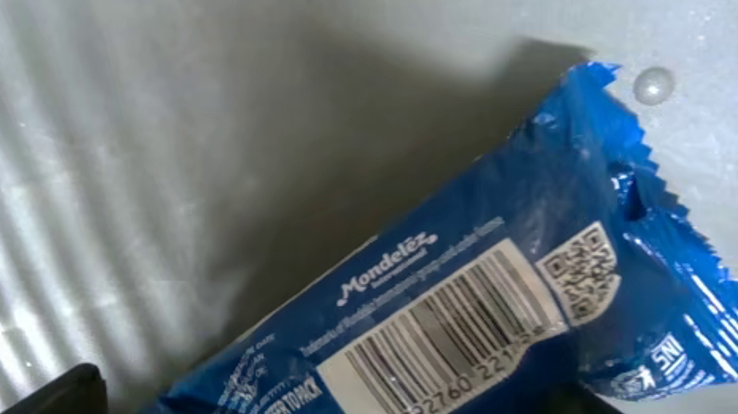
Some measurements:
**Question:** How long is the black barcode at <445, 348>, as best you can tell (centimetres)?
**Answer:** About 3.7 cm.

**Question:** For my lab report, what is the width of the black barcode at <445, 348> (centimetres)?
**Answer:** About 1.8 cm.

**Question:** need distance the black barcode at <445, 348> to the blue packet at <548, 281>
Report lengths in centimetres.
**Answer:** About 1.9 cm.

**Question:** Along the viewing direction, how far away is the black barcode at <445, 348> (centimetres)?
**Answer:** About 8.2 cm.

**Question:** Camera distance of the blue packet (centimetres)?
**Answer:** About 7.8 cm.

